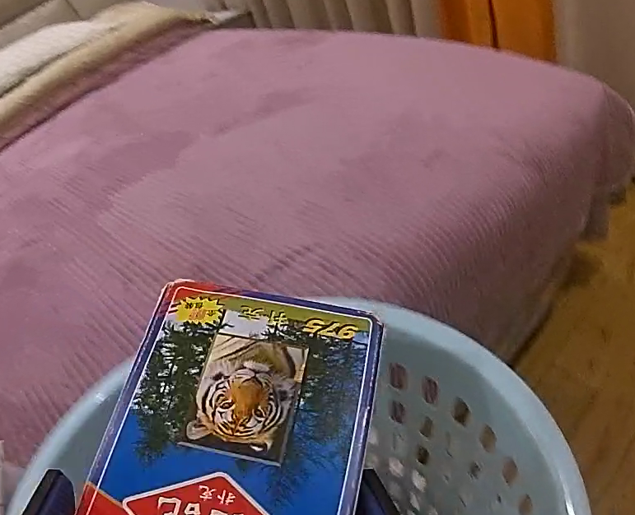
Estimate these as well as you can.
Measure the surface at <338, 361> to the surface at <112, 71>, straight line. (Unit: cm)
Answer:
165.5 cm
How far back from the lens is the surface at <63, 99>, in cm?
Answer:
141.3 cm
Checking: how far is the surface at <338, 361> from my camera right now, in cm?
Answer:
12.5 cm
What distance is the surface at <63, 286> from the camera at, in cm?
Answer:
65.0 cm
Work out how far the surface at <634, 466> is from the camera's viewpoint. (Unit: cm)
Answer:
78.7 cm
